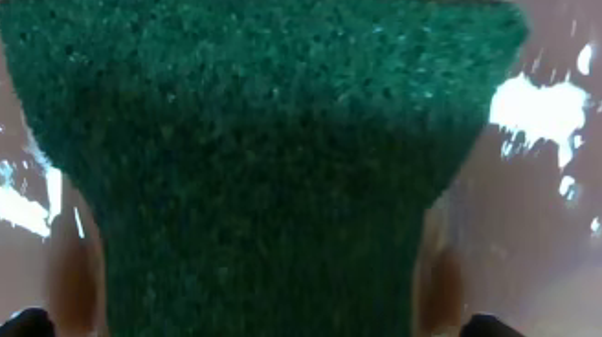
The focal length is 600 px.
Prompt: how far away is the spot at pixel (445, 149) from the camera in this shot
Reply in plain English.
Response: It's roughly 7.6 cm from the lens.

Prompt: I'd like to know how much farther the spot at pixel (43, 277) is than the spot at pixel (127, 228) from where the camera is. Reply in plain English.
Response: Close to 2.1 cm.

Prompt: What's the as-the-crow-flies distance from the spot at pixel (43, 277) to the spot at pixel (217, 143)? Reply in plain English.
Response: Close to 4.6 cm.

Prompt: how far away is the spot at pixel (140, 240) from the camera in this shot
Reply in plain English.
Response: I'd say 7.5 cm.

